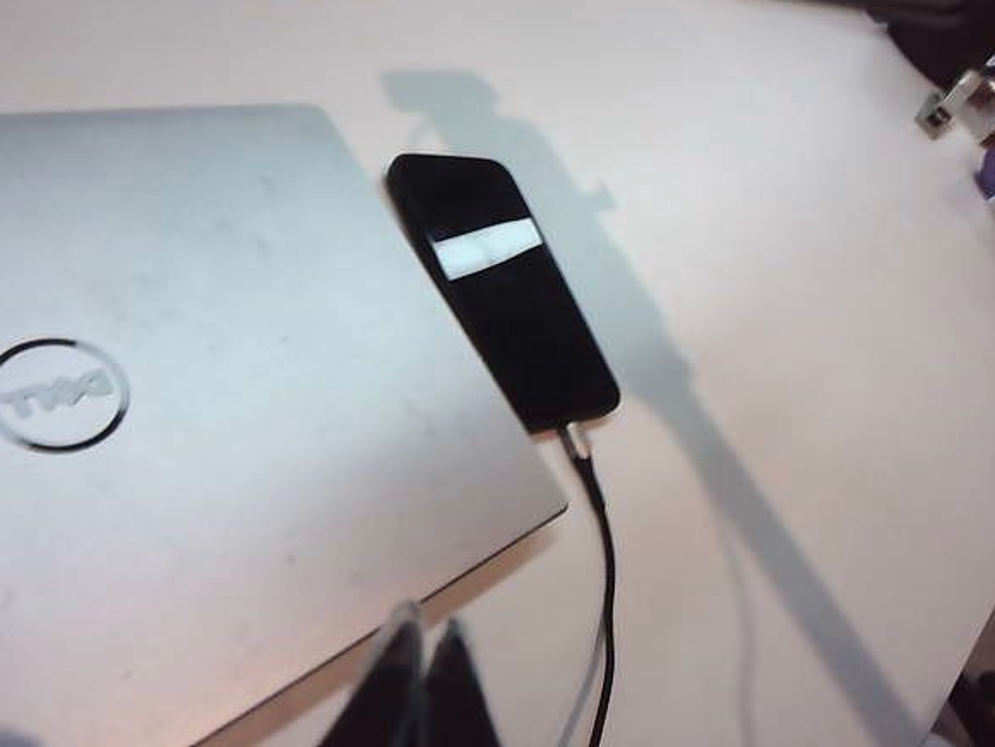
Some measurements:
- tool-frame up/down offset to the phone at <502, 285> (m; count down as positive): 0.089
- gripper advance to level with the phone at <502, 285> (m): 0.295
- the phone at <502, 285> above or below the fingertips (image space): above
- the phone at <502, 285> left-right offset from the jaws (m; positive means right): 0.005
